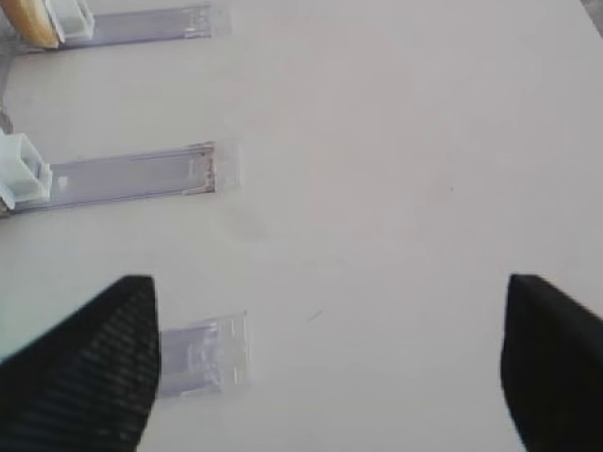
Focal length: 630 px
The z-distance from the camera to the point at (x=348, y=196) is 38.9 cm.
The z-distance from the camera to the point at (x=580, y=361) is 9.0 cm.
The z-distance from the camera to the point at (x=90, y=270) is 37.2 cm.
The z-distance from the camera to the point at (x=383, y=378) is 32.6 cm.
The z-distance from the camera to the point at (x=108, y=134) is 43.0 cm.
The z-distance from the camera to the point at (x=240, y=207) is 39.0 cm.
